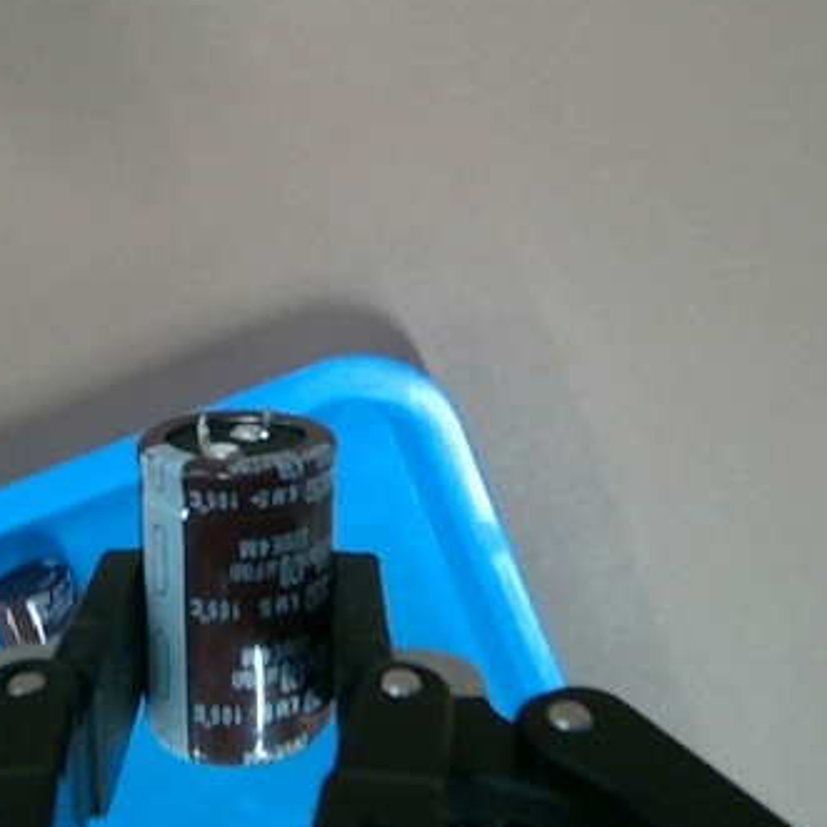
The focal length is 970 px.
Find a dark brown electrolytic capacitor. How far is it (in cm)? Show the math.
Location: (233, 525)
Opposite edges: (237, 411), (237, 765)
Size in pixels = 765 - 411 = 354 px
Physical size ~ 5.1 cm
Depth = focal length * physical size / size in pixels = 970 * 5.1 / 354 = 14.0 cm
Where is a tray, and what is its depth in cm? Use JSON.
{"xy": [453, 478], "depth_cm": 31.8}
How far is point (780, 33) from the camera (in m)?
0.32
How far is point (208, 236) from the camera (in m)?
0.33
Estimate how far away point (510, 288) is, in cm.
33.5
